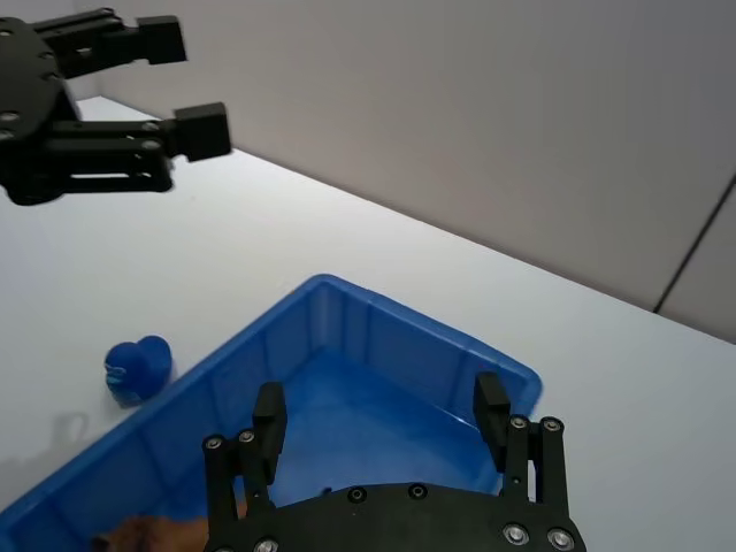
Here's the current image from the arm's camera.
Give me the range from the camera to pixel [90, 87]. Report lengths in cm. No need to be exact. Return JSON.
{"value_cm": 81}
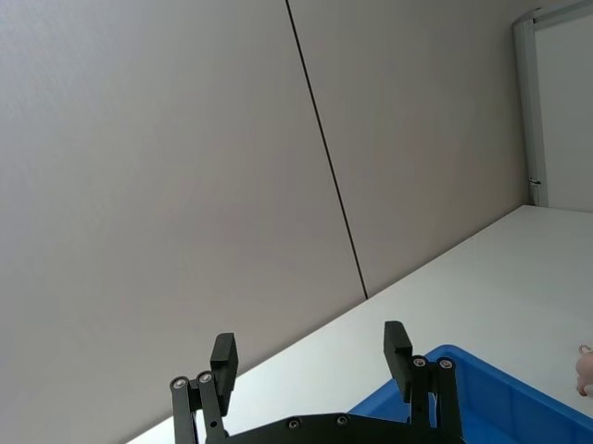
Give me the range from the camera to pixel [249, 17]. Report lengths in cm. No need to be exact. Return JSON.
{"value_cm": 46}
